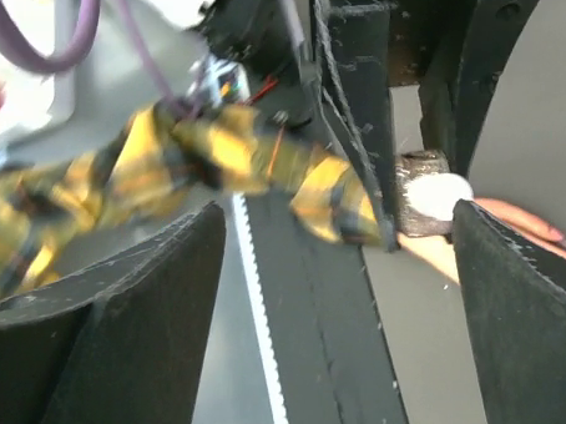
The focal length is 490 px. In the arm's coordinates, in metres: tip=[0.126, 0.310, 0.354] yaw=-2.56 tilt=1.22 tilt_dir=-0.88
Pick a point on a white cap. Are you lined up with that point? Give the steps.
White cap: pixel (435, 197)
Spot straight below the gripper: (386, 240)
Offset right in the image ~ 0.025 m
Offset up in the image ~ 0.011 m
Image right, in the arm's axes = (cos(yaw), sin(yaw)) = (cos(-2.56), sin(-2.56)) = (-0.836, -0.549)
Image up, in the arm's axes = (-sin(yaw), cos(yaw)) = (0.549, -0.836)
Move = offset right * image right + offset up * image up = 0.025 * (-0.836, -0.549) + 0.011 * (0.549, -0.836) = (-0.015, -0.023) m
Target = tip + move = (0.126, 0.310) + (-0.015, -0.023) = (0.111, 0.287) m
Distance to move = sqrt((-0.015)**2 + (-0.023)**2) = 0.027 m
Lined up (within 0.02 m)? 0.027 >= 0.02, so no
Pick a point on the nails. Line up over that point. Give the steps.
Nails: pixel (557, 233)
Spot straight below the gripper: (386, 240)
Offset right in the image ~ 0.099 m
Offset up in the image ~ 0.036 m
Image right, in the arm's axes = (cos(yaw), sin(yaw)) = (cos(-2.56), sin(-2.56)) = (-0.836, -0.549)
Image up, in the arm's axes = (-sin(yaw), cos(yaw)) = (0.549, -0.836)
Move = offset right * image right + offset up * image up = 0.099 * (-0.836, -0.549) + 0.036 * (0.549, -0.836) = (-0.063, -0.084) m
Target = tip + move = (0.126, 0.310) + (-0.063, -0.084) = (0.063, 0.226) m
Distance to move = sqrt((-0.063)**2 + (-0.084)**2) = 0.105 m
Lined up already (within 0.02 m)? 0.105 >= 0.02, so no
